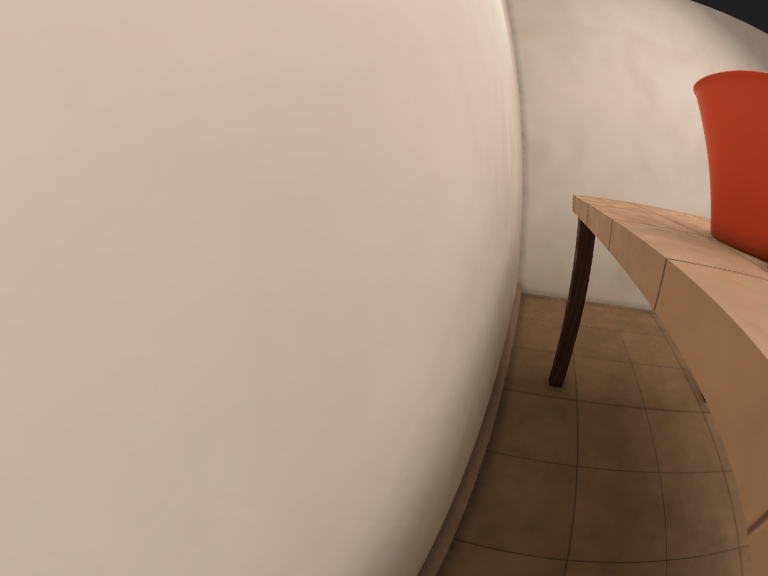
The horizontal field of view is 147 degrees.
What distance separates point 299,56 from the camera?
0.214ft

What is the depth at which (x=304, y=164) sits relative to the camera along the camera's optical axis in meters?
0.08

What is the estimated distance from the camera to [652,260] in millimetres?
248

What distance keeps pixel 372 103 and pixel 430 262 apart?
0.10 meters

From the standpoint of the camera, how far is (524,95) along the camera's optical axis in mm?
1489

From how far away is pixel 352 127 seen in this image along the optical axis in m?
0.09

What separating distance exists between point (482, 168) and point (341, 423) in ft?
1.04

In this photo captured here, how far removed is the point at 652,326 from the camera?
1.36 m

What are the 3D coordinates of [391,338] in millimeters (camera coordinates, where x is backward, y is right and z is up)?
(-145, 4, -25)

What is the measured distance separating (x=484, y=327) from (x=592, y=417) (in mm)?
871

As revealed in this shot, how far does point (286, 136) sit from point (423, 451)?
0.26 m

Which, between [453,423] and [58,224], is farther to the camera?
[453,423]

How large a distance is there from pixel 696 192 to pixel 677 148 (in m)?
0.32

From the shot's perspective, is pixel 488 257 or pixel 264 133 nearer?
pixel 264 133

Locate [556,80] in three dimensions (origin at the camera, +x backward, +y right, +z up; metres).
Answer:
(-1.345, 1.089, 1.310)

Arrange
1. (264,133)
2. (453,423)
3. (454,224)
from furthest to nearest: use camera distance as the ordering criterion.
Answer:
(453,423) > (454,224) > (264,133)

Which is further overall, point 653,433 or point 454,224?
point 653,433

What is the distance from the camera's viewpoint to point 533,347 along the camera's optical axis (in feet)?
4.52

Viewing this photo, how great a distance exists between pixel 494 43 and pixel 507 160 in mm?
284

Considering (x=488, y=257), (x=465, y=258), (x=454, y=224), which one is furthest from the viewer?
(x=488, y=257)

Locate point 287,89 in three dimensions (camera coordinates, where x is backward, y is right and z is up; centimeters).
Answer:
(-6.5, -2.6, 5.3)

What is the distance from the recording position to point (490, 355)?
69.0cm

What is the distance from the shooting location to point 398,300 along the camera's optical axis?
0.481ft
